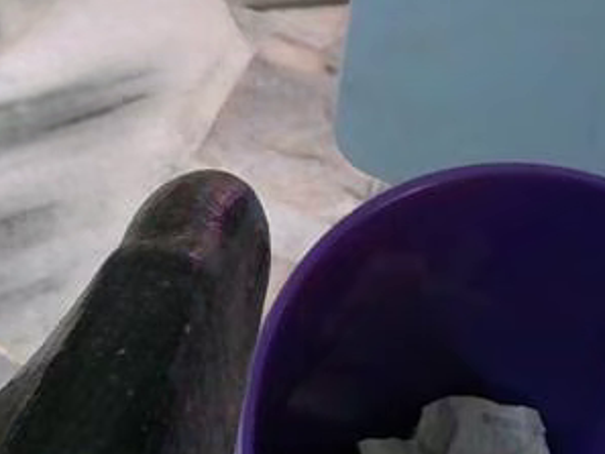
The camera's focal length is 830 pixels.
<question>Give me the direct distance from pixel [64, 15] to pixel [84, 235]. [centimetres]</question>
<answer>That's roughly 40.6 centimetres.</answer>
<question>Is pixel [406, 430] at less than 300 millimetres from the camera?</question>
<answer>no</answer>
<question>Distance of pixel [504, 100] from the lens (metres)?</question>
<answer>0.494 metres from the camera.</answer>
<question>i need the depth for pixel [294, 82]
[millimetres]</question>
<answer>Around 1257 millimetres.</answer>
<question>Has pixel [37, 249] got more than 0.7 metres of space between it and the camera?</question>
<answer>yes</answer>
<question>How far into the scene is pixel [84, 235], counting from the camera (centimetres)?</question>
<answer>104.7 centimetres, roughly.</answer>
